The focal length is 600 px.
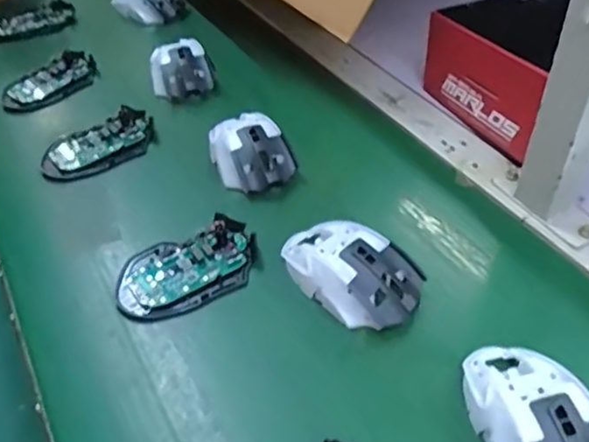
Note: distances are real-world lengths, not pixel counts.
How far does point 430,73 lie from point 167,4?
14.45 inches

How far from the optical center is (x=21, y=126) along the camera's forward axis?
633 millimetres

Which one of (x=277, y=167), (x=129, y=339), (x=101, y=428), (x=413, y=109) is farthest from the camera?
(x=413, y=109)

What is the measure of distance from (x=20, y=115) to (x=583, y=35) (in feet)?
1.797

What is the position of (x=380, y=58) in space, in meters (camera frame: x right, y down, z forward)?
(0.122, -0.233, 0.869)

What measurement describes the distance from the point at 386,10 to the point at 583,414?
0.620 meters

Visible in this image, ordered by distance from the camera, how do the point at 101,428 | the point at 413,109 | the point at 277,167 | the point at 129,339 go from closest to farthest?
the point at 101,428, the point at 129,339, the point at 277,167, the point at 413,109

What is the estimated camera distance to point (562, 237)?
0.501 meters

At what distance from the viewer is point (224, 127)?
0.579 meters

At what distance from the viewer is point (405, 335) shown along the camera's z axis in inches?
17.41

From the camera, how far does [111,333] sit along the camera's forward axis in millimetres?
450

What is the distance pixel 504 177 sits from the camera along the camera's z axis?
0.558m

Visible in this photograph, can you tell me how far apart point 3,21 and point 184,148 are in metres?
0.372

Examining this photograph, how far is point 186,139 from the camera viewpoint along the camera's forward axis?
2.011 ft

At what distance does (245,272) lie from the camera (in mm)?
477

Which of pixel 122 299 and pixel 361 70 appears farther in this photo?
pixel 361 70

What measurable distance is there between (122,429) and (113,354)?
6.3cm

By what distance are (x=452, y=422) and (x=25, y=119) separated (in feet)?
1.729

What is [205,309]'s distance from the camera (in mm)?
456

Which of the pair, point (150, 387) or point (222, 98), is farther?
point (222, 98)

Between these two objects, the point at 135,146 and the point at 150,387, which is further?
the point at 135,146

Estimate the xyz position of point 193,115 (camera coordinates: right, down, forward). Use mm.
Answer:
(-109, -113, 648)

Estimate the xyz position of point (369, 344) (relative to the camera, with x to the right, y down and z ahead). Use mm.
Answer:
(54, 88, 433)
